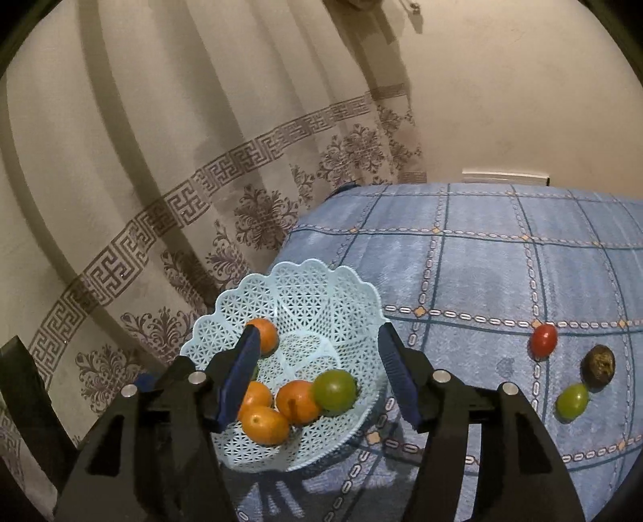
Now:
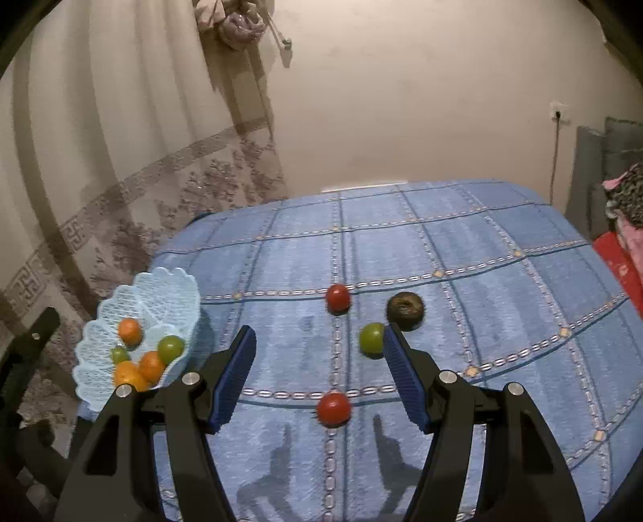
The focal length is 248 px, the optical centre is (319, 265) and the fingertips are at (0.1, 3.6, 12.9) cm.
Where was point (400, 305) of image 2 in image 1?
[599, 364]
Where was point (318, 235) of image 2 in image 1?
[508, 241]
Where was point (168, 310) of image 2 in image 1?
[317, 315]
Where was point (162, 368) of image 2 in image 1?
[315, 408]
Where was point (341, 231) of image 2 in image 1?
[532, 242]
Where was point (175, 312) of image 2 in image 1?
[329, 320]
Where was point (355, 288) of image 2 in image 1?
[555, 327]
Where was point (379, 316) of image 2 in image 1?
[575, 369]
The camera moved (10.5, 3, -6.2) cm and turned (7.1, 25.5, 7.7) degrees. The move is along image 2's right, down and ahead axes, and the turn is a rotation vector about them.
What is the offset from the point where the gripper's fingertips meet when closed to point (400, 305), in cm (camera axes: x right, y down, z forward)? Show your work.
Match in image 1: (599, 364)
Lens distortion: too large to triangulate
Estimated depth ≈ 22.7 cm
Right of the camera ≈ 7.7 cm
Down from the camera ≈ 3.8 cm
Offset = (right, down, depth) − fingertips = (7.7, 3.8, 22.7) − (0.1, 3.6, 12.9) = (7.6, 0.2, 9.8) cm
Between the fingers? no
